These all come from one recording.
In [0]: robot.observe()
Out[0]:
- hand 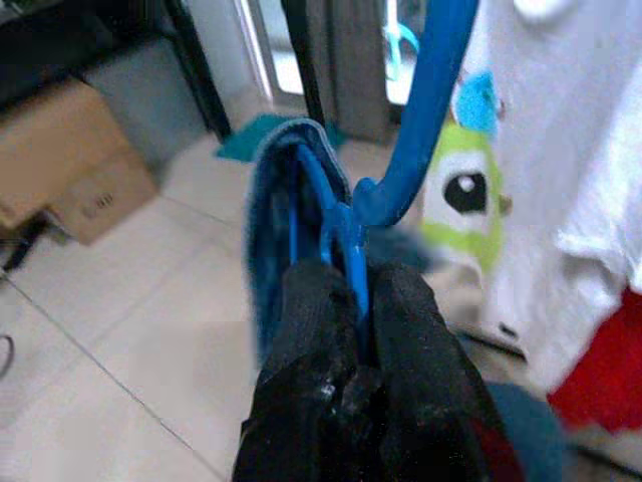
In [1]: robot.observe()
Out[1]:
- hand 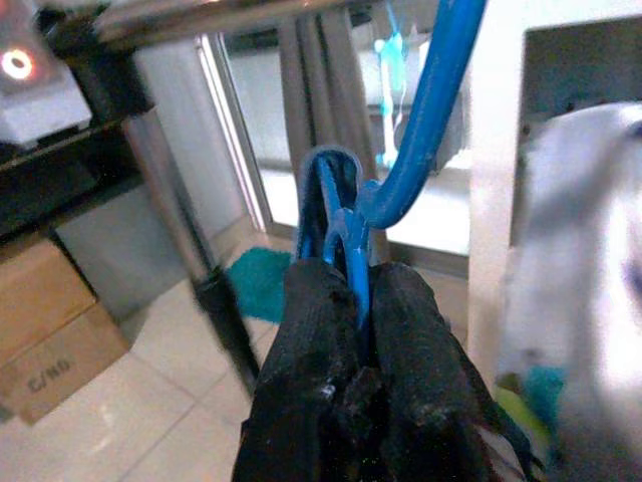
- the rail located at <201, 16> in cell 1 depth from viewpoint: 17 centimeters
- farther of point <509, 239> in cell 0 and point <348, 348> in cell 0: point <509, 239> in cell 0
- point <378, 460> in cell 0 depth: 6 centimeters
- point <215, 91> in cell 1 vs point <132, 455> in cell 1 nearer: point <132, 455> in cell 1
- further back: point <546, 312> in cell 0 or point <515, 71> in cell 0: point <546, 312> in cell 0
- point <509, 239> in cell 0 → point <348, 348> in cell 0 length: 54 centimeters
